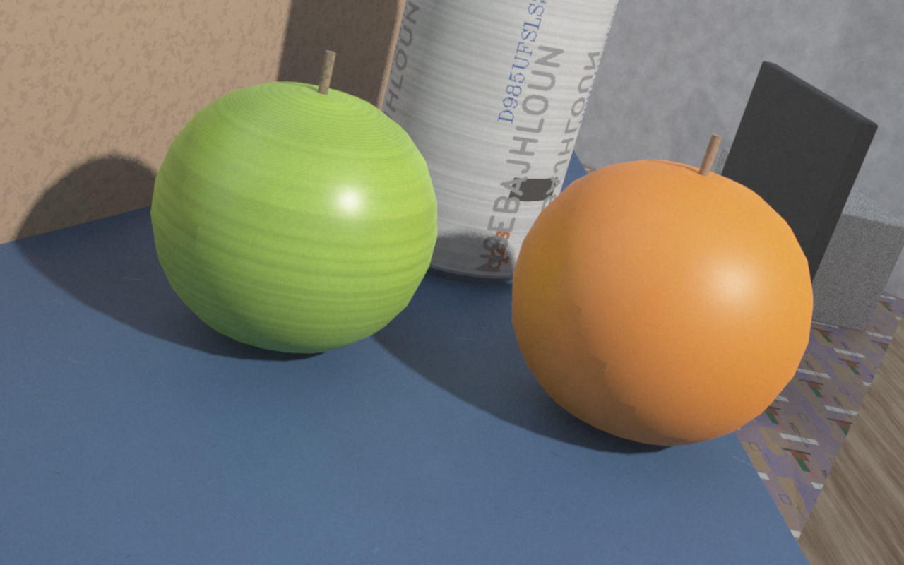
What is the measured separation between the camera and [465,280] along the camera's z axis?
333 millimetres

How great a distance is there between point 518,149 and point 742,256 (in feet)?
0.337

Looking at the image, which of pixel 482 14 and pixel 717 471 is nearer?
pixel 717 471

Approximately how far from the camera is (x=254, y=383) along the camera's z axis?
24.3 centimetres

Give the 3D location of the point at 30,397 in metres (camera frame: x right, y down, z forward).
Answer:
(-0.090, 0.025, 0.216)

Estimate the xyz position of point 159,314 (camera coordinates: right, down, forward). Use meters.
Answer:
(-0.076, 0.008, 0.263)

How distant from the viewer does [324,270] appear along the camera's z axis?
0.746ft

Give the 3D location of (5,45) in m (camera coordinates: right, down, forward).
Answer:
(-0.112, -0.059, 0.253)

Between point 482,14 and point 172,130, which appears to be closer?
point 482,14

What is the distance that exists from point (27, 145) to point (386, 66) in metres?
0.188

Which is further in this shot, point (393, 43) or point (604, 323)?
point (393, 43)

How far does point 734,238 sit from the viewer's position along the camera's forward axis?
229 mm

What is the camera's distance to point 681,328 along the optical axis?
8.85 inches

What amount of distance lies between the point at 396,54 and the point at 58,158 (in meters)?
0.109

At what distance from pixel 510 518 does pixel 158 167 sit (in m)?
0.173

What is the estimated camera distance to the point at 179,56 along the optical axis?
31.2cm

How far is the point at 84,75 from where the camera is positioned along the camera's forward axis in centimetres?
28.0

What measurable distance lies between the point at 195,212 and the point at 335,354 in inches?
2.31

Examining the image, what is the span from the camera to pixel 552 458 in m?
0.246

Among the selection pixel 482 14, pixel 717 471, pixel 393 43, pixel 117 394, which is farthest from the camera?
pixel 393 43

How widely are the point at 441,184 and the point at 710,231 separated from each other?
0.110m

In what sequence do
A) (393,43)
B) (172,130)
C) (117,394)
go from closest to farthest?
(117,394), (172,130), (393,43)

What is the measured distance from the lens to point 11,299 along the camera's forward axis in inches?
9.90
